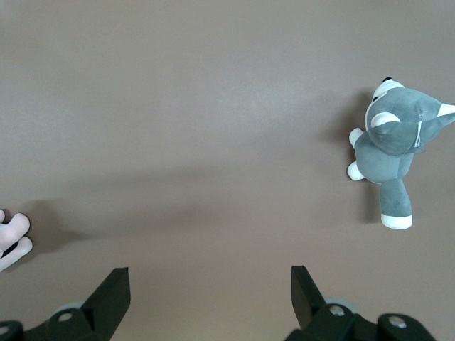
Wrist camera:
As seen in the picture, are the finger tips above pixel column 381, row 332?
yes

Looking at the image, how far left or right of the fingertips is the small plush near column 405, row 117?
right by 29 cm

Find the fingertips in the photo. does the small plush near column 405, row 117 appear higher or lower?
higher

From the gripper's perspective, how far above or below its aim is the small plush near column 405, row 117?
up by 11 cm

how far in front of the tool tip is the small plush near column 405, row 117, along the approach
28 cm

